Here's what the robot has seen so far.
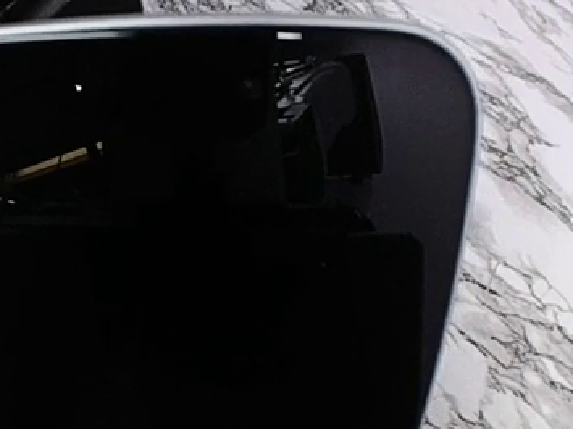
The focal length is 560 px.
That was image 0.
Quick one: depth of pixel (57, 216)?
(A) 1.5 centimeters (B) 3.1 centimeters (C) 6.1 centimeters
C

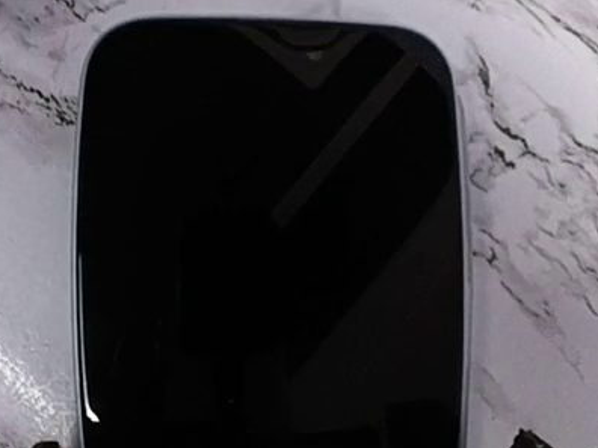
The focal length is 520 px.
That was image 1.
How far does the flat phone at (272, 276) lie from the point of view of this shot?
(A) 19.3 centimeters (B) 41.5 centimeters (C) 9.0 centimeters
C

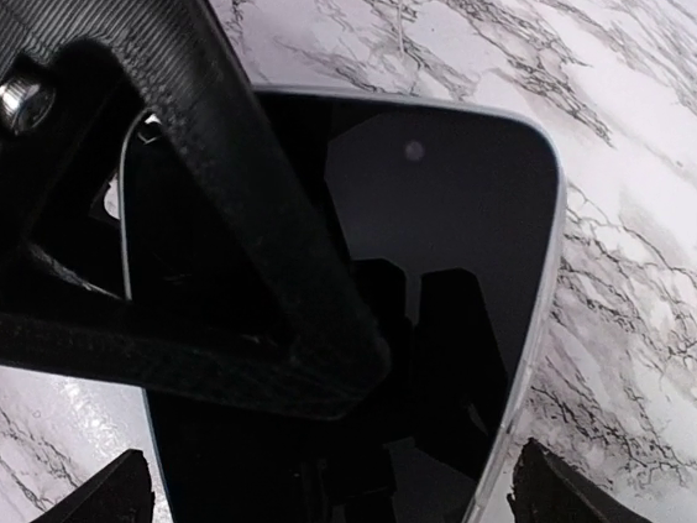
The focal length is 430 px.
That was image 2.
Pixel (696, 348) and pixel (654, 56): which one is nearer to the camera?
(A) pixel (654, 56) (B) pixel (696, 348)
B

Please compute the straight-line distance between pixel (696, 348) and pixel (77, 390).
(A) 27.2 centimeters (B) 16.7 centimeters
A

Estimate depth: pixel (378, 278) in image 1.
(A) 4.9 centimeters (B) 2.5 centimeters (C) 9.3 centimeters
C

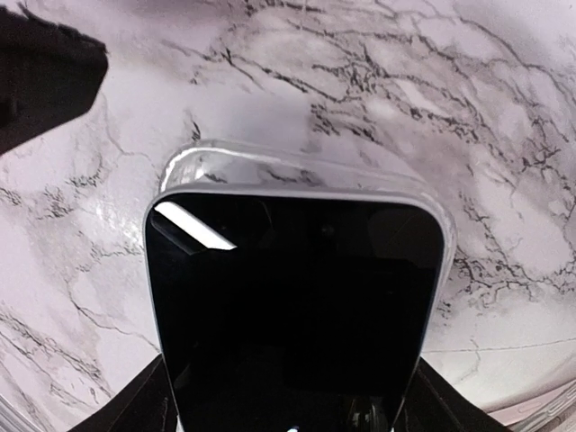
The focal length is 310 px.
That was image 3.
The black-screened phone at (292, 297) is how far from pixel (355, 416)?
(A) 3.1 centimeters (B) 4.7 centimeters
B

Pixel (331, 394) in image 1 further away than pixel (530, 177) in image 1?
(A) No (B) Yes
A

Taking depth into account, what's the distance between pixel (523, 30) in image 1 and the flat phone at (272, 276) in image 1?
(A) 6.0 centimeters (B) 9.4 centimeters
B

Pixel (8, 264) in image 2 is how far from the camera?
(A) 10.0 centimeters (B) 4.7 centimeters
B

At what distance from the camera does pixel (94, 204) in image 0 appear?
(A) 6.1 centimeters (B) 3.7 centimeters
A

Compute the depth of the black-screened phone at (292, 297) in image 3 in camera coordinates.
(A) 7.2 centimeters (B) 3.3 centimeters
A

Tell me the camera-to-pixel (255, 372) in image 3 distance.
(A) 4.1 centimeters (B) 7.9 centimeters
B

